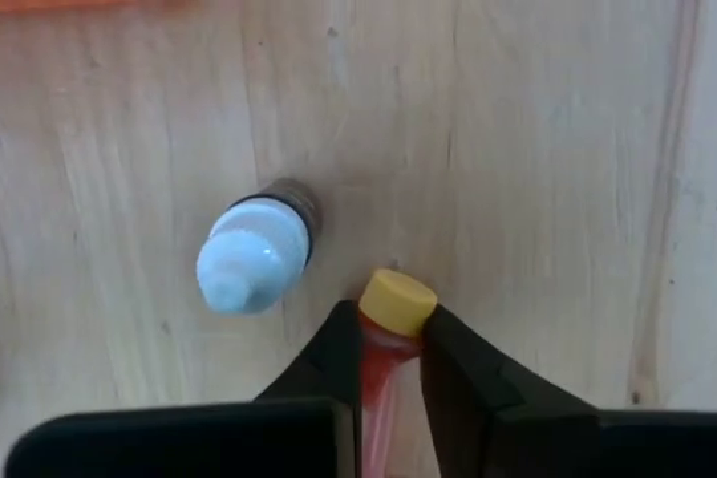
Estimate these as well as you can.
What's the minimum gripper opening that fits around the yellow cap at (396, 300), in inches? 0.6 in or so.
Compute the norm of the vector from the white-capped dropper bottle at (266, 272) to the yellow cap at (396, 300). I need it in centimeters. Just about 3.3 cm.
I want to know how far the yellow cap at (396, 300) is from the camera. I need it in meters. It's roughly 0.089 m from the lens.
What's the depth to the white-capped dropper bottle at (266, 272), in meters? Estimated at 0.067 m.
